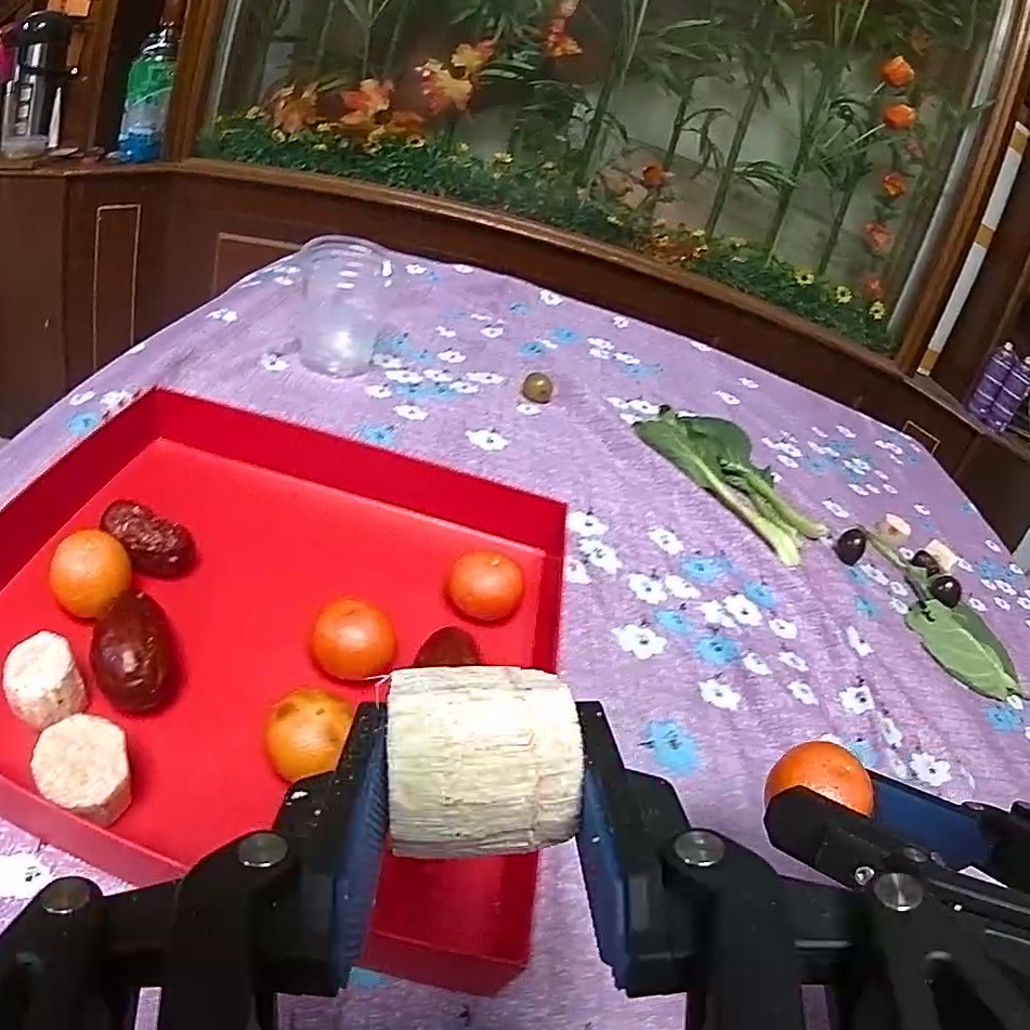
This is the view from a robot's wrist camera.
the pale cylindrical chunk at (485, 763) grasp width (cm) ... 3.0
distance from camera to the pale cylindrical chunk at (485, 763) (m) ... 0.097
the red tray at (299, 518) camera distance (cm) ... 32.0
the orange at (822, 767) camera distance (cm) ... 16.3
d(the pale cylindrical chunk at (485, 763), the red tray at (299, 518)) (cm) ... 24.5
